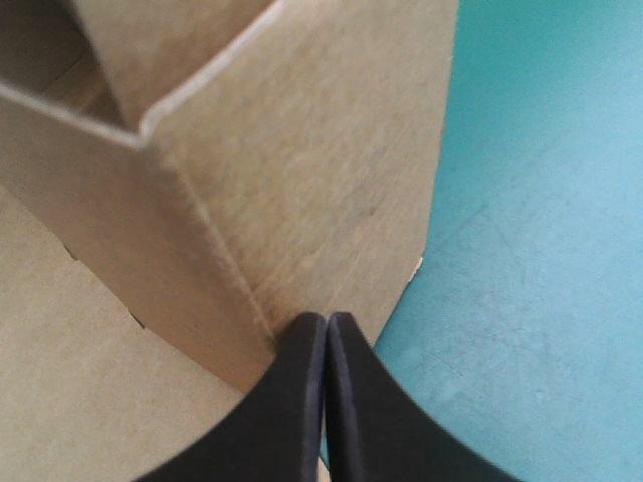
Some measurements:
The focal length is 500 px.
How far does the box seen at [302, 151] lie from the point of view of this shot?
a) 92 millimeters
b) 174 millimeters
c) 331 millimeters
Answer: a
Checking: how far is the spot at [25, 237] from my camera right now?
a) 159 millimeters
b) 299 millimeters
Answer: b
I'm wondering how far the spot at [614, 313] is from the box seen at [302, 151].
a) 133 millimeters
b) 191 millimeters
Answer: b
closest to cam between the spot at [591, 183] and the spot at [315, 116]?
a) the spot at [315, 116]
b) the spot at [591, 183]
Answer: a
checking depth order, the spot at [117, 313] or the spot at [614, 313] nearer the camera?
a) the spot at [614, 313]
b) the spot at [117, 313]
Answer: a
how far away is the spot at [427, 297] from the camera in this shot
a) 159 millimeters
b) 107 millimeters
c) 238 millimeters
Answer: c
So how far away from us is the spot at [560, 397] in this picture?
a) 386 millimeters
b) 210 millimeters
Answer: b
